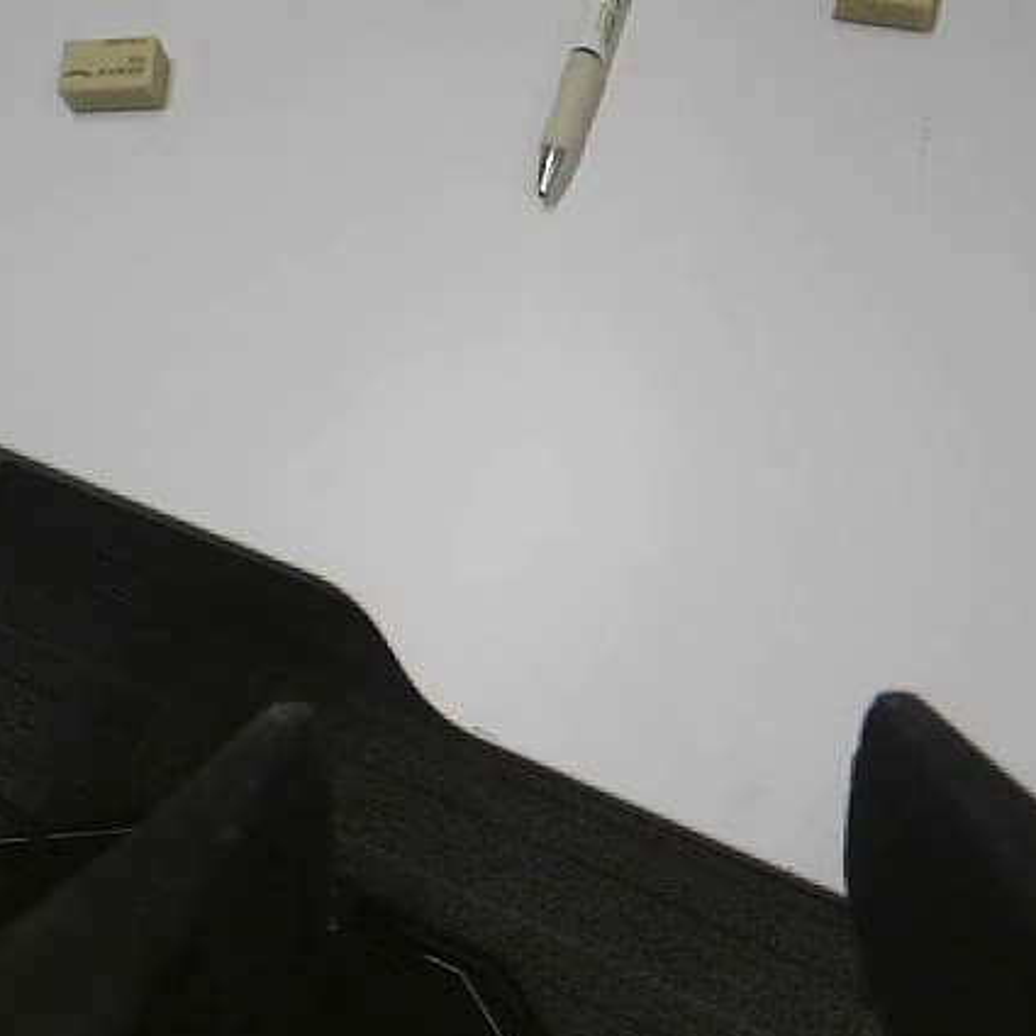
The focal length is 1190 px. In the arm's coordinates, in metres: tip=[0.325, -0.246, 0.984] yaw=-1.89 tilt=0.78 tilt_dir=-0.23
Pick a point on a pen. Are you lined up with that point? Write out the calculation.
Pen: at (586, 71)
Where the gripper would land if lowered straight down: (676, 957)
Offset right in the image ≈ -0.013 m
Offset up in the image ≈ 0.261 m
Image right, in the arm's axes = (cos(yaw), sin(yaw)) = (cos(-1.89), sin(-1.89)) = (-0.314, -0.949)
Image up, in the arm's axes = (-sin(yaw), cos(yaw)) = (0.949, -0.314)
Move = offset right · image right + offset up · image up = -0.013 · (-0.314, -0.949) + 0.261 · (0.949, -0.314) = (0.252, -0.070) m
Goal = tip + move = (0.325, -0.246) + (0.252, -0.070) = (0.577, -0.316) m
Length of the move = √(0.252² + (-0.070)²) = 0.262 m
Lined up (within 0.02 m)? 0.262 ≥ 0.02, so no
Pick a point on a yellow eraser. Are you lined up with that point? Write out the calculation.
Yellow eraser: at (108, 74)
Where the gripper would land if lowered straight down: (676, 957)
Offset right in the image ≈ -0.171 m
Offset up in the image ≈ 0.268 m
Image right, in the arm's axes = (cos(yaw), sin(yaw)) = (cos(-1.89), sin(-1.89)) = (-0.314, -0.949)
Image up, in the arm's axes = (-sin(yaw), cos(yaw)) = (0.949, -0.314)
Move = offset right · image right + offset up · image up = -0.171 · (-0.314, -0.949) + 0.268 · (0.949, -0.314) = (0.308, 0.078) m
Goal = tip + move = (0.325, -0.246) + (0.308, 0.078) = (0.633, -0.168) m
Length of the move = √(0.308² + 0.078²) = 0.318 m
Lined up (within 0.02 m)? 0.318 ≥ 0.02, so no
